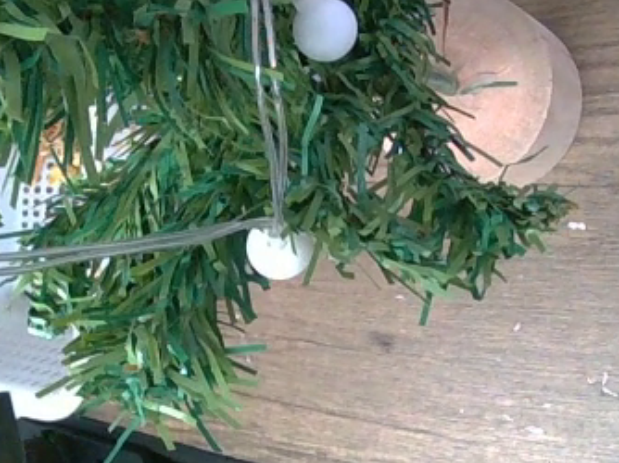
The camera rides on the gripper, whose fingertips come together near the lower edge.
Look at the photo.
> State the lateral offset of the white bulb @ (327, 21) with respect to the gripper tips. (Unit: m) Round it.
Just about 0.01 metres left.
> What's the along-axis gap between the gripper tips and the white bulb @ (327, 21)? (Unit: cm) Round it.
About 10 centimetres, forward only.
